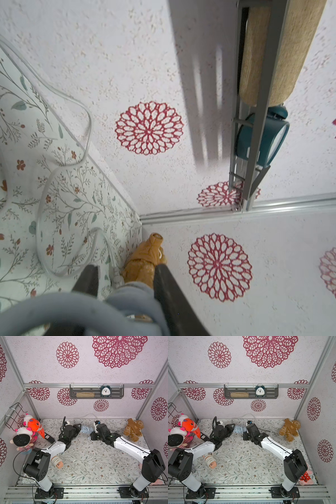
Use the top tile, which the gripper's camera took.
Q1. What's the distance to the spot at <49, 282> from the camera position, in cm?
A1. 26.5 centimetres

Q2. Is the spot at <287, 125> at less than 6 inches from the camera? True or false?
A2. false

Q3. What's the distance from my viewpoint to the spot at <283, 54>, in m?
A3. 0.230 metres

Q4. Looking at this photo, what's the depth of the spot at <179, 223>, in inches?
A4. 32.9 inches

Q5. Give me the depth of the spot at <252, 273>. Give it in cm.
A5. 70.1 centimetres

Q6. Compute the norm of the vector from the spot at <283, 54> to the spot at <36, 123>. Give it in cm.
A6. 35.5 centimetres

